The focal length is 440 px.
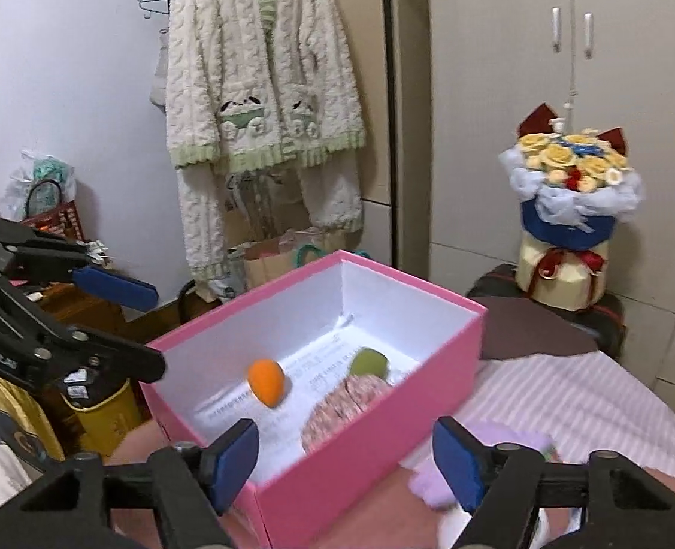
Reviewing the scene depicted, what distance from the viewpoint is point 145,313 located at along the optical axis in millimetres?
1767

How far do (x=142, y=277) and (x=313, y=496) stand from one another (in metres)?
1.596

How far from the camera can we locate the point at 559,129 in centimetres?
75.3

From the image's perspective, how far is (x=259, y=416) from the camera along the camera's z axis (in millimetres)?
455

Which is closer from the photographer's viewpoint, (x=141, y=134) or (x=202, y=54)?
(x=202, y=54)

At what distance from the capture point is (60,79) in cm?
121.7

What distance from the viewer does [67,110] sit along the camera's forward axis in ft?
4.199

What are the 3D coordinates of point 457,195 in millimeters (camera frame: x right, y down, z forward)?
(312, -210, 1128)

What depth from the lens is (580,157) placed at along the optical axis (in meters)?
0.697

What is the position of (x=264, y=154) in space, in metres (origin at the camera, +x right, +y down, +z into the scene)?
(-0.190, -0.317, 1.133)

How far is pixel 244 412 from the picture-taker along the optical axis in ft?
1.519

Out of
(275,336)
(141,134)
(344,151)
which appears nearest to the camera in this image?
(275,336)

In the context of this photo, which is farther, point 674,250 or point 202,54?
point 202,54

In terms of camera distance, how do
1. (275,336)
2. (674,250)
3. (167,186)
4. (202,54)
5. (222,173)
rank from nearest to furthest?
(275,336) < (674,250) < (202,54) < (222,173) < (167,186)

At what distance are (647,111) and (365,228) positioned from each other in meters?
0.989

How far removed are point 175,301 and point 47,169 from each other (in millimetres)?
816

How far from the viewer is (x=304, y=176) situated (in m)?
1.406

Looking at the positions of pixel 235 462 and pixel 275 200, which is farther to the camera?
pixel 275 200

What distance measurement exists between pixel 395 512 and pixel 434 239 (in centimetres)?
95.7

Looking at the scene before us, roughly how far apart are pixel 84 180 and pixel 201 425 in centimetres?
133.5

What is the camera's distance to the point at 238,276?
1.516 meters

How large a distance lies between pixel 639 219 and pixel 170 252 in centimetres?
164.7

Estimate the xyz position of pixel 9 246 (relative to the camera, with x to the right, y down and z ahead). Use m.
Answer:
(-0.199, -0.023, 0.218)
